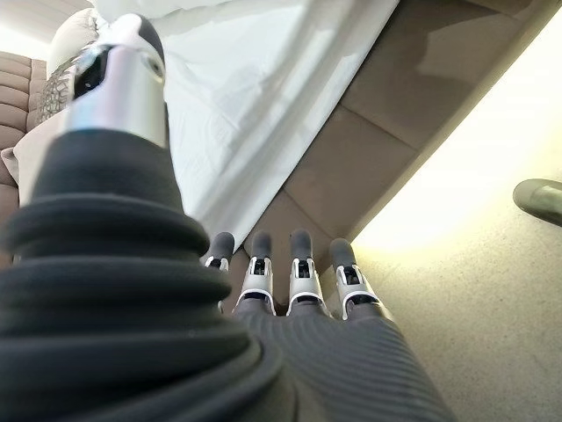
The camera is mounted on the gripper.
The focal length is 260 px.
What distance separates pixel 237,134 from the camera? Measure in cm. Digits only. 47.4
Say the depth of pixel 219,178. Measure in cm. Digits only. 51.9
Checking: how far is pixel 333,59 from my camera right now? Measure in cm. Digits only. 43.9
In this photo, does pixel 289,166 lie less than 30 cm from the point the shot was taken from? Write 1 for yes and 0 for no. 0
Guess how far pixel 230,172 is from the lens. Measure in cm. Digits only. 51.7
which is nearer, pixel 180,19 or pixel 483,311 pixel 483,311
